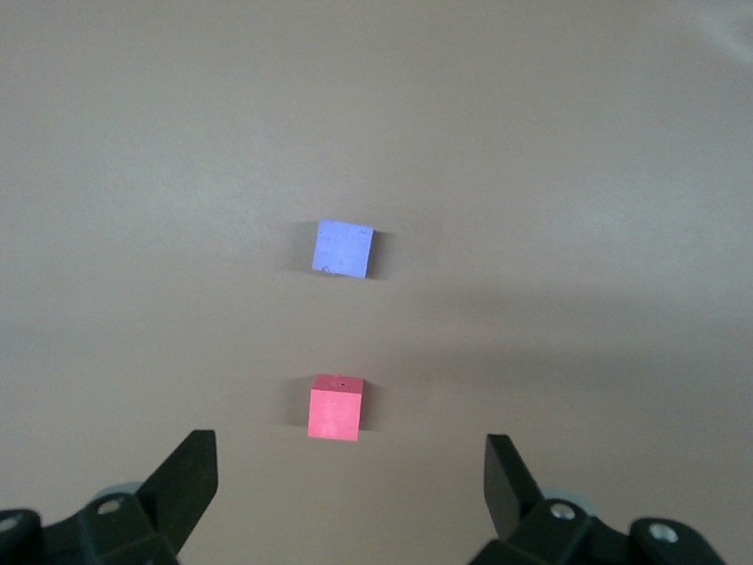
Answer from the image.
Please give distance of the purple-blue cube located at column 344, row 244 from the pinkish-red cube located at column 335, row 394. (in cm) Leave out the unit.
17.6
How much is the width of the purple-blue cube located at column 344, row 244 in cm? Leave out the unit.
6.0
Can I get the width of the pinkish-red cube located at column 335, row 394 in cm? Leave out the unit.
5.9
